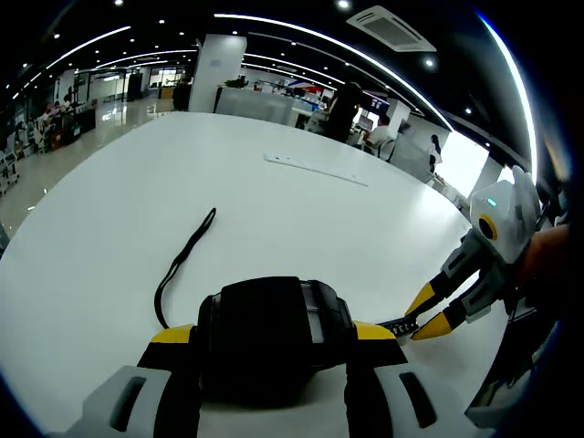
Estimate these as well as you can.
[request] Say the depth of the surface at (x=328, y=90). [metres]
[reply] 4.915m or so.
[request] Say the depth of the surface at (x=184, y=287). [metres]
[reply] 0.149m or so.
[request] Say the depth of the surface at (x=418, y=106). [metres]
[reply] 3.986m or so.
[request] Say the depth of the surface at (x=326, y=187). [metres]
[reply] 0.393m or so.
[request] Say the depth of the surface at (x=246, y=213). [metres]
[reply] 0.251m or so.
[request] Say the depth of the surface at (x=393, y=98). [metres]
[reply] 4.507m or so.
